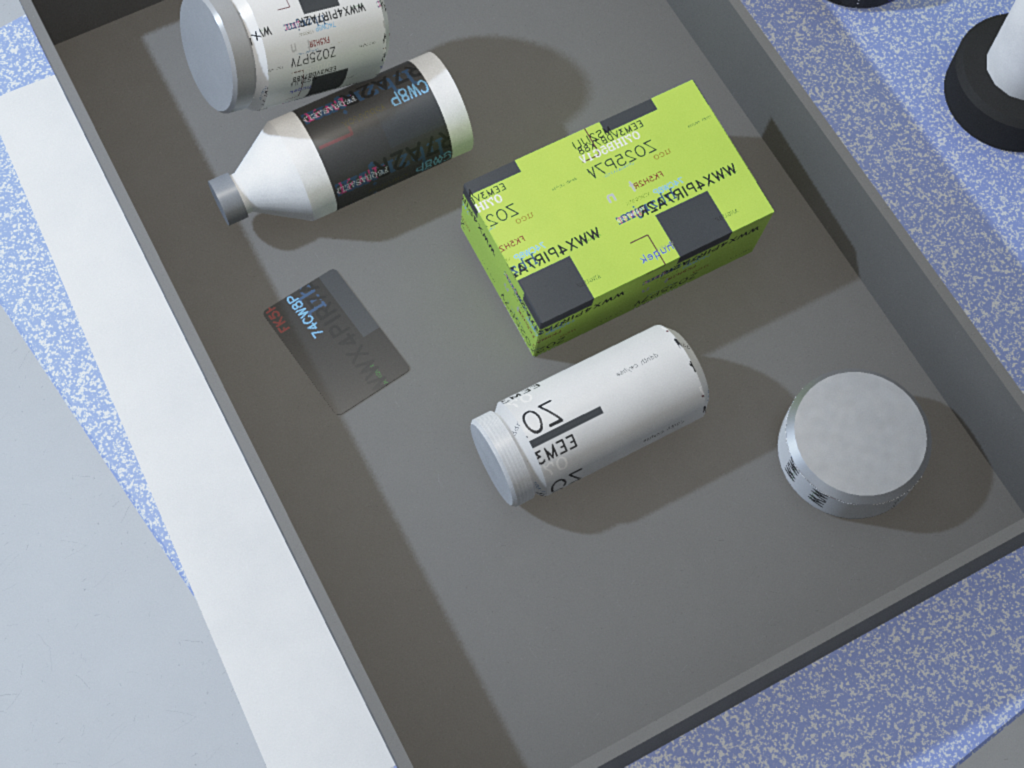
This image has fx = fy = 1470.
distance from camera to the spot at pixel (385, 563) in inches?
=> 34 inches
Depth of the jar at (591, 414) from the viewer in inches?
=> 33 inches
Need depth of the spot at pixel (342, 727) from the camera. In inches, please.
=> 32 inches
